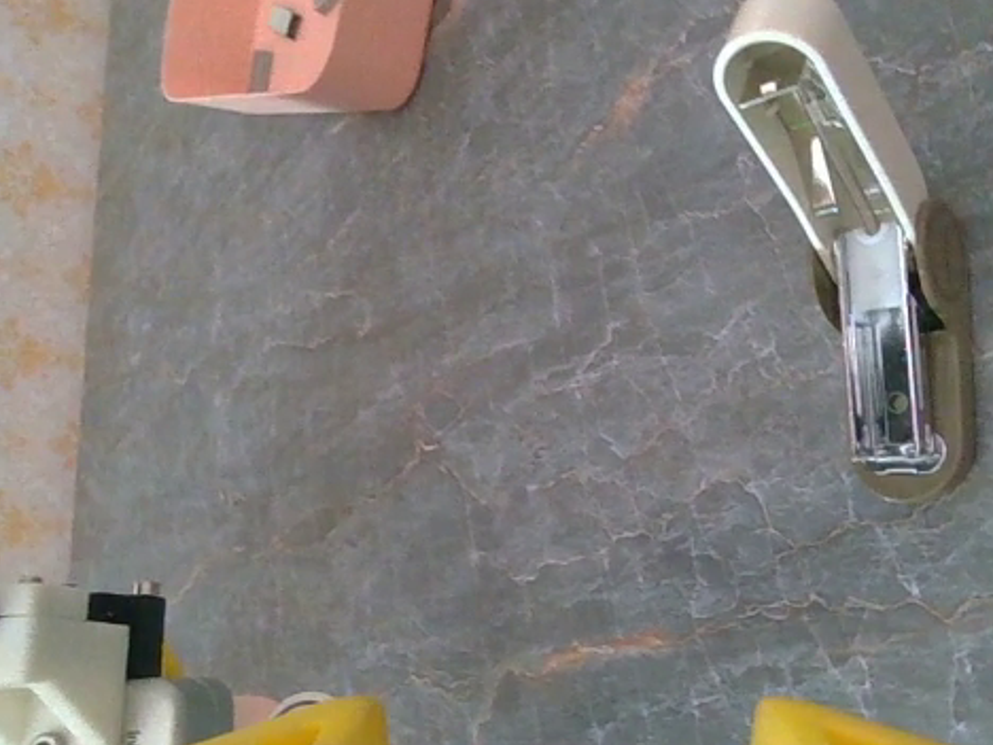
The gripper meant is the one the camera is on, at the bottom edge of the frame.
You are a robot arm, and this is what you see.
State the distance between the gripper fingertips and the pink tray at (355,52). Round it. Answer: 30 centimetres
